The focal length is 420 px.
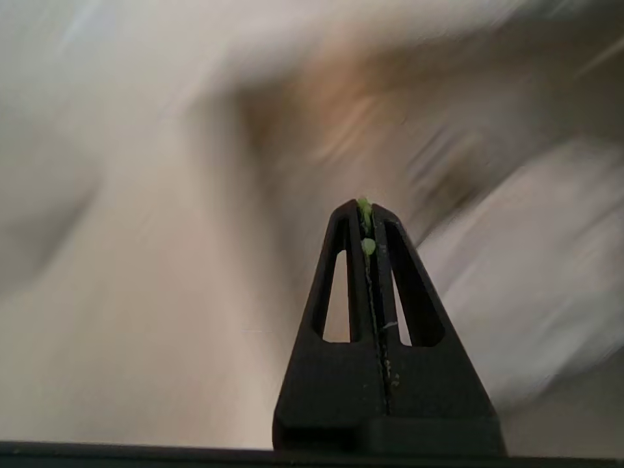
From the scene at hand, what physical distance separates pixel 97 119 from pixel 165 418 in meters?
0.205

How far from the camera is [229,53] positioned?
0.307 m

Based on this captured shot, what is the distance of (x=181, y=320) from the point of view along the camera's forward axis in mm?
279

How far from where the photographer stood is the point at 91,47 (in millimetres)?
288

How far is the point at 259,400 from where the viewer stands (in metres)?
0.279

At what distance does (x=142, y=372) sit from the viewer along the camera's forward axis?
274 mm

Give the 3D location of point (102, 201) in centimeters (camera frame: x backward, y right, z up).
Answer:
(-28.2, -14.0, 2.1)

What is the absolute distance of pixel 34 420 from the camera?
266 mm

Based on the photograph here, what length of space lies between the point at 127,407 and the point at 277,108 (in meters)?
0.228

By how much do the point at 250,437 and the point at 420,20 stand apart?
13.27 inches

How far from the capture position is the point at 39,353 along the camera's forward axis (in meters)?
0.268

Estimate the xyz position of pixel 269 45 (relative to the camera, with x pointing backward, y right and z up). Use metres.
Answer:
(-0.312, -0.032, 0.141)

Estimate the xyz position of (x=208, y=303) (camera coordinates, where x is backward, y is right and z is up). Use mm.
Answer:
(-282, -69, -46)

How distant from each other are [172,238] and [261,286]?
2.69 inches

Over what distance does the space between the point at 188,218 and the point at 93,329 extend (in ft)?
0.308

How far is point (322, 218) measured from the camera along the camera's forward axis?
30.4 centimetres

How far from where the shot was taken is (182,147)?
293 millimetres

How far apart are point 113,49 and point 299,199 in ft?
0.539
